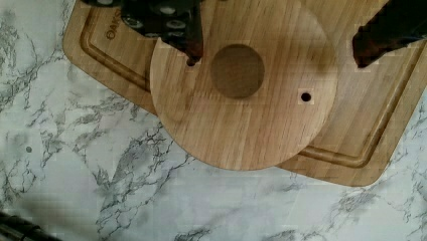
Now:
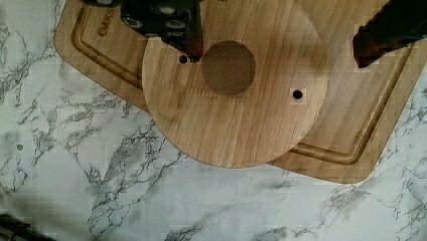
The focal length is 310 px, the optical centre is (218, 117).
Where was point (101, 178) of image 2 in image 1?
[109, 180]
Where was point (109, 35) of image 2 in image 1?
[117, 38]
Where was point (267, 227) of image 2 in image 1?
[275, 230]
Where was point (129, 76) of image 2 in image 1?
[137, 79]
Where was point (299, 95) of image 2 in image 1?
[308, 98]
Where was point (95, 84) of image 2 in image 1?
[103, 87]
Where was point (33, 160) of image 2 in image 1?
[42, 162]
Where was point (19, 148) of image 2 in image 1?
[28, 150]
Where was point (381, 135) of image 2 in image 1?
[390, 137]
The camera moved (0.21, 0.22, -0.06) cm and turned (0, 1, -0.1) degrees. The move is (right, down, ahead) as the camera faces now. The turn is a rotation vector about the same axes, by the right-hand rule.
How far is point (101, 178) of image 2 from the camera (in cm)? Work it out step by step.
In image 1: (109, 180)
Lens distortion: small
Without the rotation = (109, 180) rotated by (0, -1, 0.1) degrees = (103, 180)
Parallax in x = 103 - 101 = 2 px, too small to triangulate
Depth: about 29.7 cm
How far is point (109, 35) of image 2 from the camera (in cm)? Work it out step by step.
In image 1: (117, 38)
Lens distortion: small
Without the rotation = (117, 38) rotated by (0, -1, 0.1) degrees = (111, 37)
Parallax in x = 111 - 109 = 2 px, too small to triangulate
Depth: about 26.8 cm
